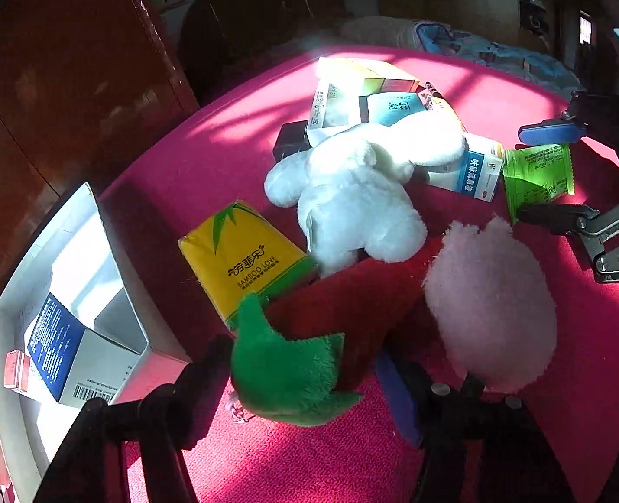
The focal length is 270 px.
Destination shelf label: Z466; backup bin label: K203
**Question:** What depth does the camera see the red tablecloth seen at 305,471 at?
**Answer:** Approximately 9.2 cm

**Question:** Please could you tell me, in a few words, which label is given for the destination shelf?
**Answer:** Shelf label Z466

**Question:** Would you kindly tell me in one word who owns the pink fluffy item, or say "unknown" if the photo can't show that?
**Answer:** Unknown

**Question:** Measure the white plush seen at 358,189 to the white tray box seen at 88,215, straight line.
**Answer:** Approximately 35.2 cm

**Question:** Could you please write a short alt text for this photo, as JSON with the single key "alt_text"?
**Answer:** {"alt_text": "Plush toys, small boxes and packets on a sunlit bright pink tabletop"}

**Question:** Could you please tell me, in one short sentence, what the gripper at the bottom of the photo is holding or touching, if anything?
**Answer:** Its jaws are around a red plush toy with a green top.

